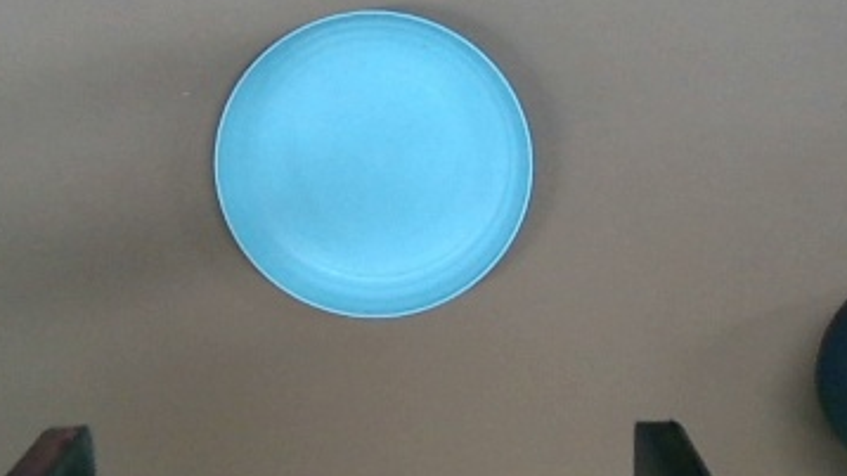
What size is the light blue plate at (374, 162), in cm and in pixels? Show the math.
True size ≈ 20.1 cm
Edges: (214, 164), (533, 164)
Size in pixels = 533 - 214 = 319 px
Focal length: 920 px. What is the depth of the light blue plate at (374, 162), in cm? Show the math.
Depth = focal length * true size / size in pixels = 920 * 20.1 / 319 = 58.0 cm
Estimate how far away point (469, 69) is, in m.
0.58
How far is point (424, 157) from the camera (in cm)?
58.9
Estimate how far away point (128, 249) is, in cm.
60.6
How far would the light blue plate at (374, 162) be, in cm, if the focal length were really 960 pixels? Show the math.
Depth = focal length * true size / size in pixels = 960 * 20.1 / 319 = 60.5 cm
